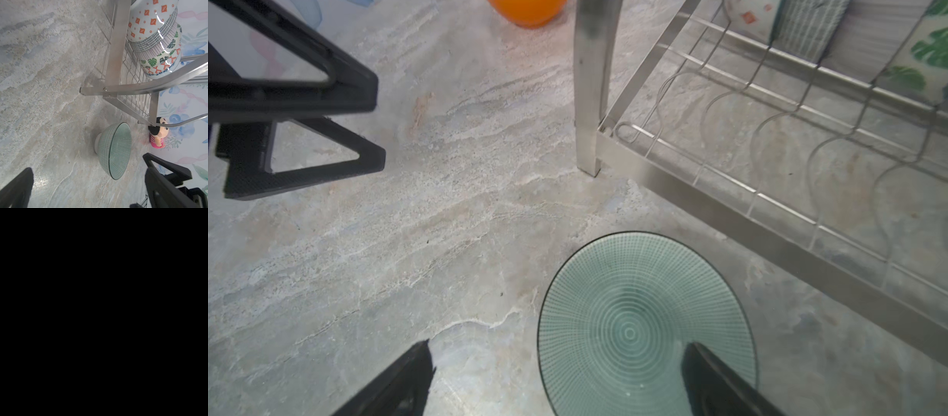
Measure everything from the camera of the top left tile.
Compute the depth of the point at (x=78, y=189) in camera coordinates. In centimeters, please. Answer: Close to 23.1 centimeters.
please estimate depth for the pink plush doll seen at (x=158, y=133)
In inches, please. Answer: Around 25.4 inches.
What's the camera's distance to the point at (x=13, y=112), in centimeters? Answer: 12.9 centimeters or so.
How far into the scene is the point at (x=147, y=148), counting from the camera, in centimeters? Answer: That's 71.1 centimeters.
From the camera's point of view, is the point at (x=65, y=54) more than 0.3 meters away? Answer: No.
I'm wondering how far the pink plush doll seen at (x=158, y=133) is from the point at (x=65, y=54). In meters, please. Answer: roughly 0.612 meters
